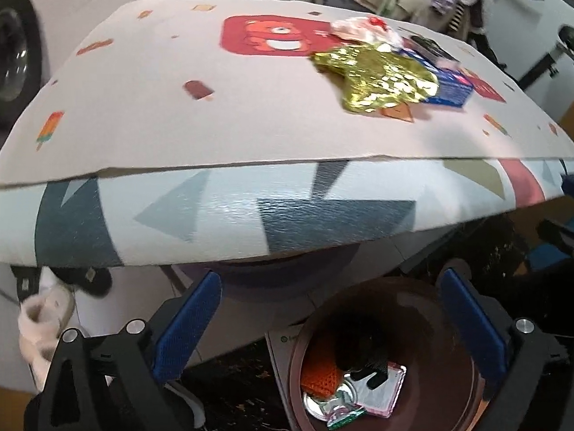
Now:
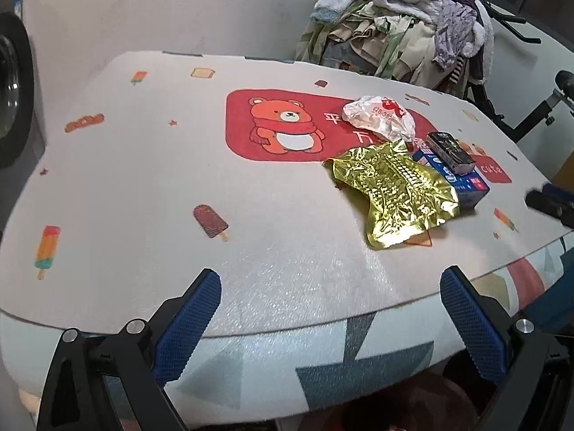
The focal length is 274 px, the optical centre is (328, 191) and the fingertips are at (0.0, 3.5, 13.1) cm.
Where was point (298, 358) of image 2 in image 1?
[262, 190]
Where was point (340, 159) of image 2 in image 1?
[323, 53]
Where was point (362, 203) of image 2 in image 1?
[341, 82]
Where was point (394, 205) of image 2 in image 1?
[372, 82]
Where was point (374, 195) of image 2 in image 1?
[352, 74]
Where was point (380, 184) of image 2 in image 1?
[359, 68]
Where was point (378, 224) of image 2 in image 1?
[355, 95]
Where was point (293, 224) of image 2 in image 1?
[273, 91]
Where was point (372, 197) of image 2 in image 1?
[350, 76]
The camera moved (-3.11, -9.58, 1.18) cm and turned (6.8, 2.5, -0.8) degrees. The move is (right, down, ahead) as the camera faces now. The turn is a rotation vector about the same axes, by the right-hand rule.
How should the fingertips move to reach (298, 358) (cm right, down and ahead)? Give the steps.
Match in image 1: (262, 190)
Lens distortion: too large to triangulate
Estimated depth: about 16.3 cm
Right of the camera: about -2.0 cm
Down from the camera: about 11.6 cm
Offset = (right, down, depth) - fingertips = (-2.0, 11.6, 16.3) - (0.0, 3.5, 13.1) = (-2.0, 8.1, 3.2) cm
Would the fingertips close on that exact spot? no
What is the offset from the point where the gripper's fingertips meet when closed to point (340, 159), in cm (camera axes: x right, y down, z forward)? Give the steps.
Match in image 1: (323, 53)
Lens distortion: too large to triangulate
Estimated depth: about 31.2 cm
Right of the camera = (x - centre x) * depth / focal length = (340 - 328) * 31.2 / 274 = 1.4 cm
Down from the camera = (y - centre y) * depth / focal length = (159 - 191) * 31.2 / 274 = -3.6 cm
Offset = (right, down, depth) - fingertips = (1.4, -3.6, 31.2) - (0.0, 3.5, 13.1) = (1.4, -7.1, 18.1) cm
Would the fingertips close on that exact spot? no
